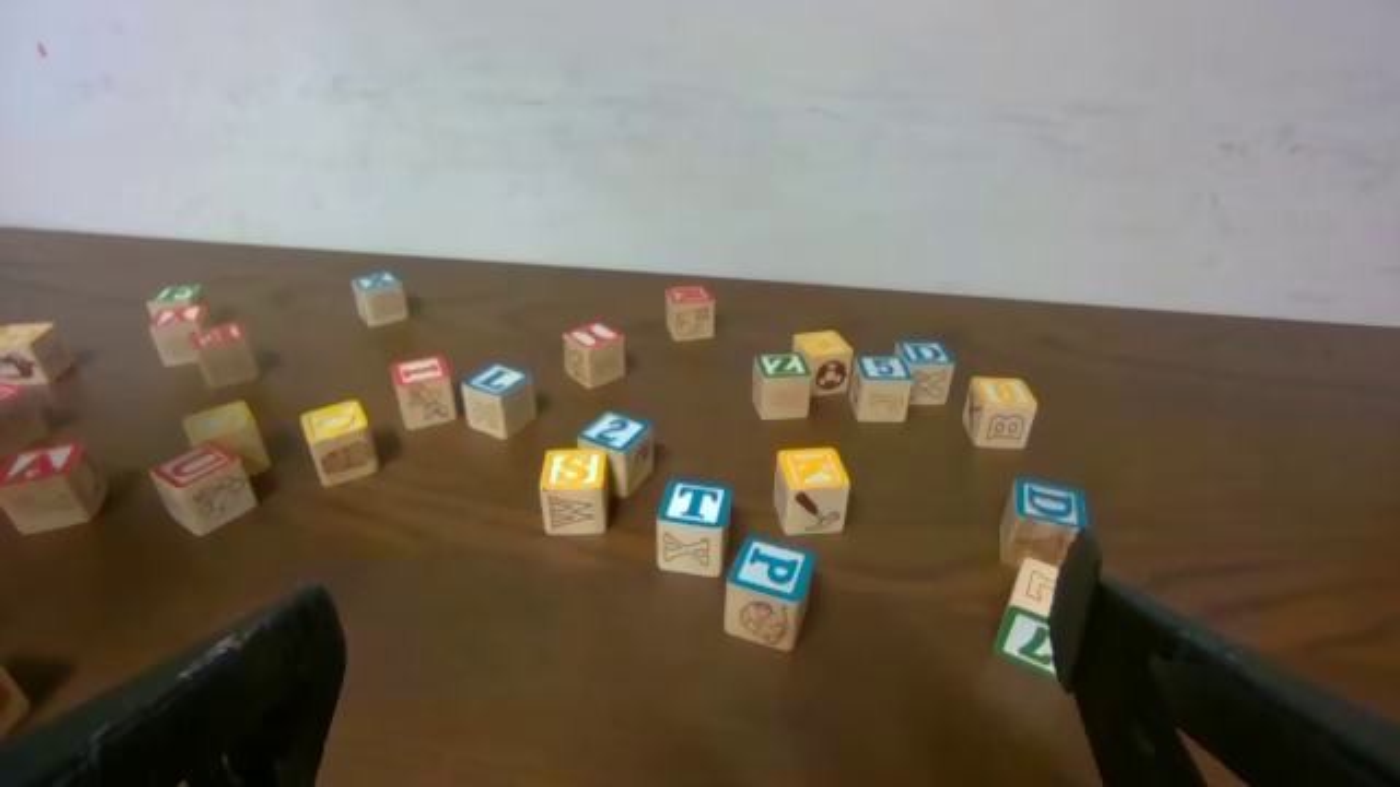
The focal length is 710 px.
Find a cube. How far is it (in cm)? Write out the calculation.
Pixel: (771, 576)
Endpoints: (755, 641), (778, 545)
Span in pixels = √((778 − 755)² + (641 − 545)²) = 99 px
Physical span ≈ 4.1 cm
Distance from the camera = focal length × physical span ÷ span in pixels = 710 × 4.1 ÷ 99 = 29.4 cm
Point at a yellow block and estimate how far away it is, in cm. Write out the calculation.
Pixel: (814, 471)
Endpoints: (784, 471), (843, 465)
Span in pixels = √((843 − 784)² + (471 − 465)²) = 59 px
Physical span ≈ 3.0 cm
Distance from the camera = focal length × physical span ÷ span in pixels = 710 × 3.0 ÷ 59 = 36.1 cm
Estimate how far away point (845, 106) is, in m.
0.537
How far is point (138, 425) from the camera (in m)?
0.420
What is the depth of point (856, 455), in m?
0.410
